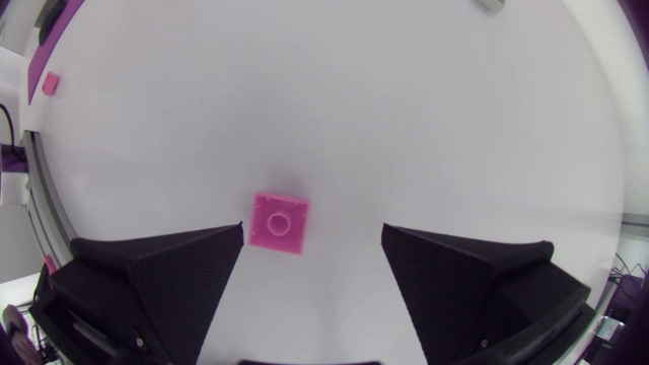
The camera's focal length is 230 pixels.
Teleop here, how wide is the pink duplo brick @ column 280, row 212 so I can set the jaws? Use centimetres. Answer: ~3.0 centimeters.
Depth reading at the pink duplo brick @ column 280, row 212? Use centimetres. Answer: ~12.5 centimeters.
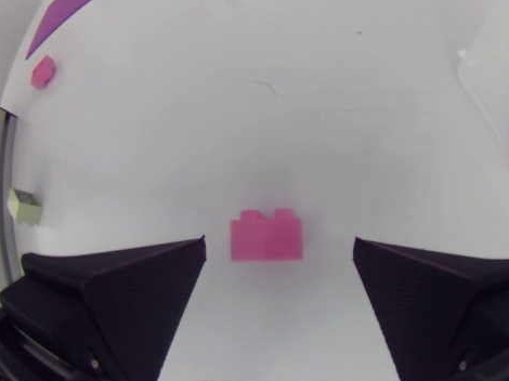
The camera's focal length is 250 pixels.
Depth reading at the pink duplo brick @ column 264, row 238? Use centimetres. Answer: ~10.5 centimeters.
